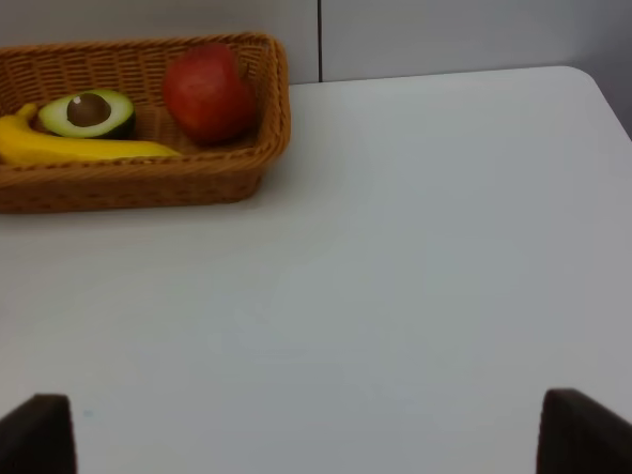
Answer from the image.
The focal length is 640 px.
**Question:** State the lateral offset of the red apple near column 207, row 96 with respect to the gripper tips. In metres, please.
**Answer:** Roughly 0.069 m to the left.

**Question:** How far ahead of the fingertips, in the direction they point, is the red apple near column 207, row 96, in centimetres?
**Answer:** Around 44.4 cm to go.

